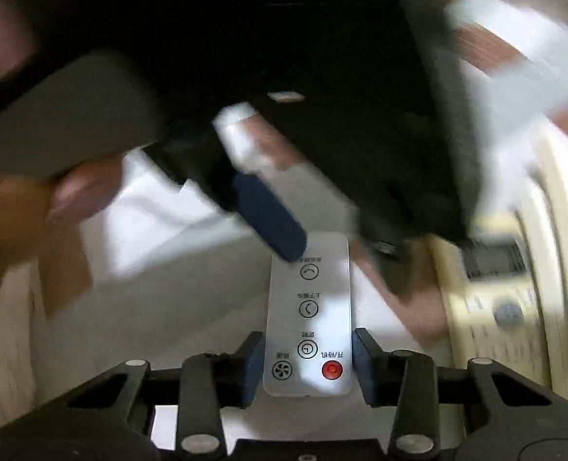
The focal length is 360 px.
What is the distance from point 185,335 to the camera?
0.185 meters

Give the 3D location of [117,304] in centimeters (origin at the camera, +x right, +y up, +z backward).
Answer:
(-10.3, -4.3, -20.2)

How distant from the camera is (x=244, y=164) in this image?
242 millimetres

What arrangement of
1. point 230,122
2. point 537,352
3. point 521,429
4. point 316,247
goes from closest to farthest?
point 521,429 → point 537,352 → point 316,247 → point 230,122

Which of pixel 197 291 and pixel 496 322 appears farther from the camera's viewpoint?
pixel 197 291

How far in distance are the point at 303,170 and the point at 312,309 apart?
0.097 meters

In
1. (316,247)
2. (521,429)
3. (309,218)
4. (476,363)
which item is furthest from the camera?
(309,218)

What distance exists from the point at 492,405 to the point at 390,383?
0.108 feet

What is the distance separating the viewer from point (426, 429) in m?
0.057

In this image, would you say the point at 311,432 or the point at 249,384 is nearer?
the point at 249,384

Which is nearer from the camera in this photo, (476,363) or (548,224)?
(476,363)

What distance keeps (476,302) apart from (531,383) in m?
0.089

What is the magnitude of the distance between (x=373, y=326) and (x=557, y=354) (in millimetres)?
92

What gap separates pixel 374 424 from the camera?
0.474 ft

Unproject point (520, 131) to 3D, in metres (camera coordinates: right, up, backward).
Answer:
(0.173, 0.078, -0.220)

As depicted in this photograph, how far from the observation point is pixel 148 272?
0.689 ft

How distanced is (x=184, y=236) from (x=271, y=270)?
69mm

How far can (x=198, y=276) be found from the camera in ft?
0.662

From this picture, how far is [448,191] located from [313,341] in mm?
115

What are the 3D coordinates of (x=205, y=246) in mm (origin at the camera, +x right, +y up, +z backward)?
(-47, -9, -212)

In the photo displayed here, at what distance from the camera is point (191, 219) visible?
22.5 centimetres

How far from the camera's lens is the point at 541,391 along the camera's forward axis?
0.204 feet

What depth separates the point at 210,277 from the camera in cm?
20.0
